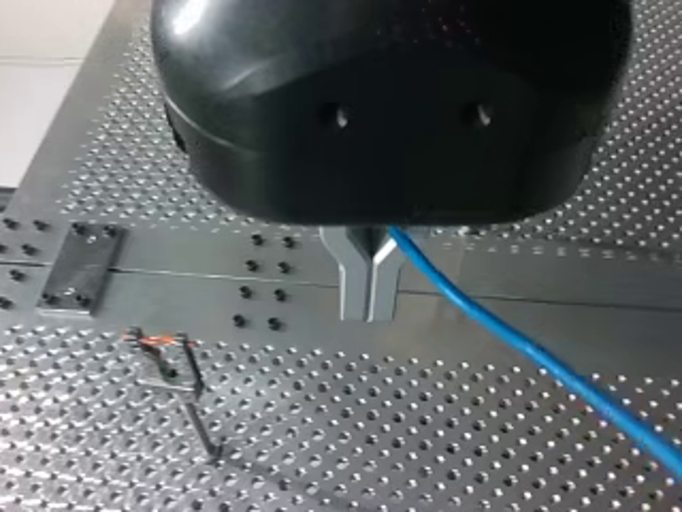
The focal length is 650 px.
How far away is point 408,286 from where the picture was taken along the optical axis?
57.0cm

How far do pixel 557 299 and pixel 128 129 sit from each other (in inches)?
18.60

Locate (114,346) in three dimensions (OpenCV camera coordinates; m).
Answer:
(-0.191, 0.076, 0.536)

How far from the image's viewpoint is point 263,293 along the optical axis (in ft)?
1.860

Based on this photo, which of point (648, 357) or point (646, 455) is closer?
point (646, 455)

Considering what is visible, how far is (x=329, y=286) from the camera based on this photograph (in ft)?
1.873

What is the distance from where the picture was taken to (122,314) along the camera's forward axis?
0.555 m

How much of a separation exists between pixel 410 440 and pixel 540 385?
0.113m

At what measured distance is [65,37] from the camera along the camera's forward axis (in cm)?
181.1

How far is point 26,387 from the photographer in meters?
0.515

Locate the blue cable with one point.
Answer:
[550, 363]

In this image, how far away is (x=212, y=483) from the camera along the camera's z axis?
1.521 feet

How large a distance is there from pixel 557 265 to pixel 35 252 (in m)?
0.477

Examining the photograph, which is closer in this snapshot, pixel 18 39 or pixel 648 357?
pixel 648 357

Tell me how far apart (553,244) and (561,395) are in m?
0.152

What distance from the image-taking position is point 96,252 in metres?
0.592

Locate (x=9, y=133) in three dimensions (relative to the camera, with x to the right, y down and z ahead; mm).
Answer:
(-891, -329, 1730)

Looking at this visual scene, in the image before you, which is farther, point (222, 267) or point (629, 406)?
point (222, 267)
